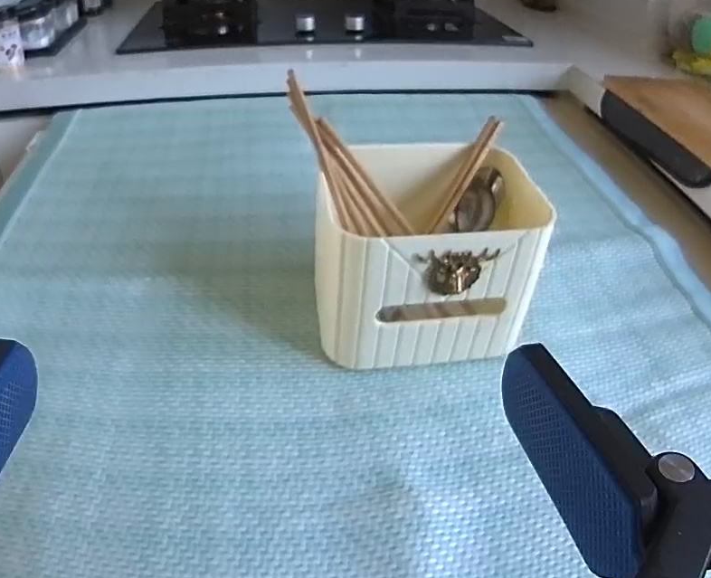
For my depth test, please say which of the cream ribbed utensil holder near (430, 276) and the surface at (216, 313) is the farther object. Answer in a sentence.
Measured from the camera, the farther of the cream ribbed utensil holder near (430, 276) and the surface at (216, 313) is the surface at (216, 313).
From where this photo was taken, how far away is the light blue mat near (179, 402)? Answer in a sentence.
The light blue mat near (179, 402) lies at roughly 38.8 cm from the camera.
farther from camera: the metal spoon near (484, 196) or the surface at (604, 149)? Answer in a sentence.
Looking at the metal spoon near (484, 196) and the surface at (604, 149), the one further back is the surface at (604, 149).
Depth reading at the surface at (327, 104)? Answer in a sentence.
The range from the camera to the surface at (327, 104) is 79.8 cm.
